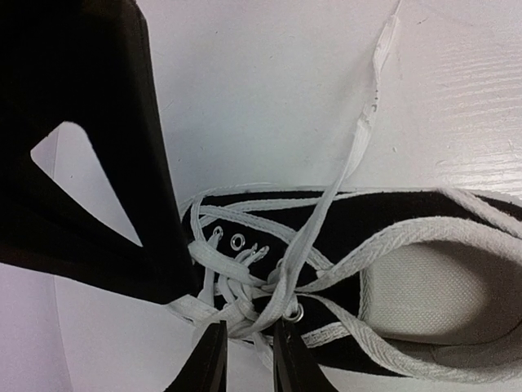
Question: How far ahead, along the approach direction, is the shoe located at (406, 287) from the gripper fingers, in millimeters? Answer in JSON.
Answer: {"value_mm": 15}

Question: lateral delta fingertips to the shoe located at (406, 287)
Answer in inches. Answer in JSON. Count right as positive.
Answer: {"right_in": 2.6}

